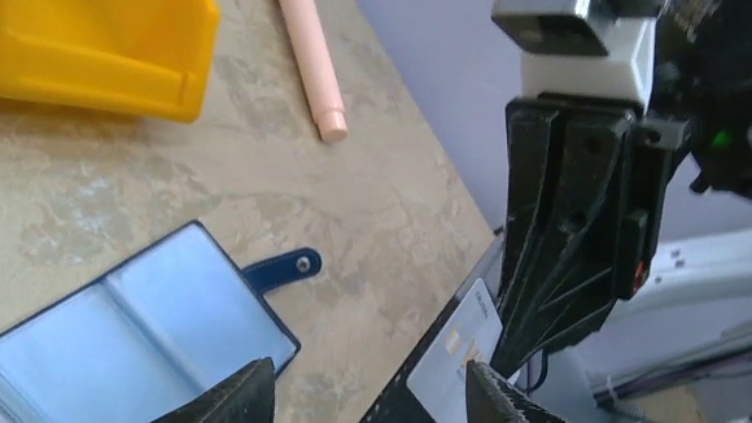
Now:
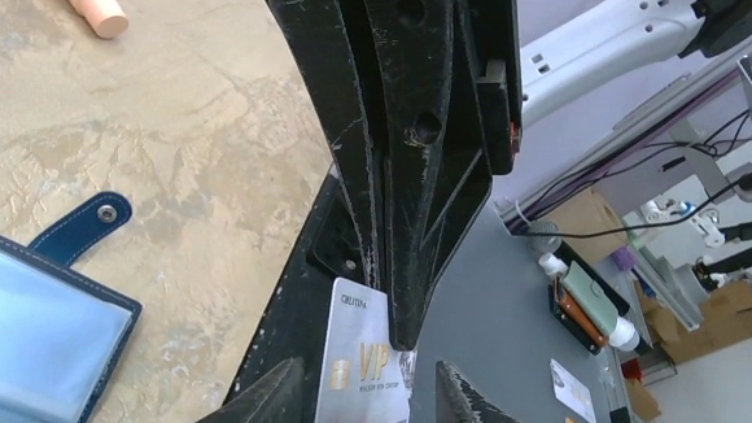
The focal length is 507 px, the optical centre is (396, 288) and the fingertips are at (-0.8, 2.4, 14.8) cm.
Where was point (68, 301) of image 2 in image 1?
[257, 321]
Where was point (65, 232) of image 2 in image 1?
[269, 269]
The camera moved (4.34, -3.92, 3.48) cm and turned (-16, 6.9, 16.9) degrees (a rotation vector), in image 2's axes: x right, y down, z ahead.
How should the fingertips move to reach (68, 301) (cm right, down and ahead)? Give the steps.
In image 1: (257, 321)
Lens distortion: small
Without the rotation = (257, 321) rotated by (16, -6.9, -16.9) degrees = (183, 229)
Parallax in x = 183 - 68 = 115 px
Pixels from centre = 183 - 396 = -213 px
Depth = (focal length · move right - pixels from centre · move ahead) / parallax = (507 · 4.34 - (-213) · 3.48) / 115 = (2200.38 - (-741.24)) / 115 = 2941.62 / 115 = 25.6 cm
Right of the camera ≈ -16.8 cm
Down from the camera ≈ 0.7 cm
From the fingertips = (right, down, depth) - fingertips = (-16.8, 0.7, 25.6) - (-0.8, 2.4, 14.8) = (-16.0, -1.7, 10.8) cm
Between the fingers? no
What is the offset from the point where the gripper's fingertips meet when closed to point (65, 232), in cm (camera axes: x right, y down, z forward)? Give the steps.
In image 1: (269, 269)
Lens distortion: small
Without the rotation = (269, 269) rotated by (16, -6.9, -16.9) degrees = (174, 172)
Parallax in x = 174 - 65 = 109 px
Pixels from centre = 174 - 396 = -222 px
Depth = (focal length · move right - pixels from centre · move ahead) / parallax = (507 · 4.34 - (-222) · 3.48) / 109 = (2200.38 - (-772.56)) / 109 = 2972.94 / 109 = 27.3 cm
Right of the camera ≈ -18.1 cm
Down from the camera ≈ -3.0 cm
From the fingertips = (right, down, depth) - fingertips = (-18.1, -3.0, 27.3) - (-0.8, 2.4, 14.8) = (-17.3, -5.4, 12.5) cm
Between the fingers? no
